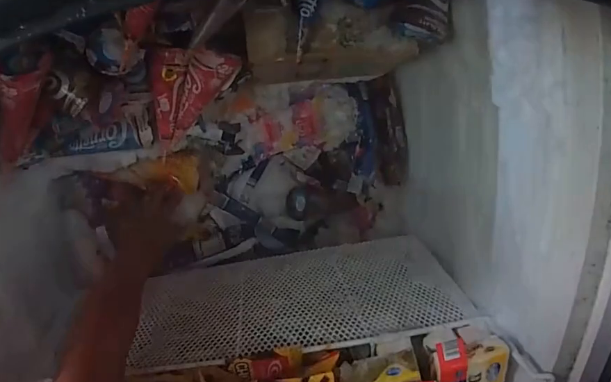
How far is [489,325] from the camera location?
38.1cm

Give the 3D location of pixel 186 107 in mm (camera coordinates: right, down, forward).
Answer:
(-132, -100, 474)

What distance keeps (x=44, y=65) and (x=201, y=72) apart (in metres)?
0.167

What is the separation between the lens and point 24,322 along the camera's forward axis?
1.407 feet

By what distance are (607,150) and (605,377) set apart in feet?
0.581

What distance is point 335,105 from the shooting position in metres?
0.657

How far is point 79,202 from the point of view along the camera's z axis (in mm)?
580

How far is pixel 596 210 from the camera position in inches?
9.97

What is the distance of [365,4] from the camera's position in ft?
1.302

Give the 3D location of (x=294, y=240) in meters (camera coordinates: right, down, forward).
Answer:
(-0.018, 0.082, 0.707)

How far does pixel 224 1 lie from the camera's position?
0.324 meters

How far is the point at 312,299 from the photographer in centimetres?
46.1

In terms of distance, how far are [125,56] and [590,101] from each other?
0.386 metres

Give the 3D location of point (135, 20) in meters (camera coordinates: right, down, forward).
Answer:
(-0.149, -0.167, 0.356)

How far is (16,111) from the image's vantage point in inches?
13.60

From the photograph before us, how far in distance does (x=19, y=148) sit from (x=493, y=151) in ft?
1.612
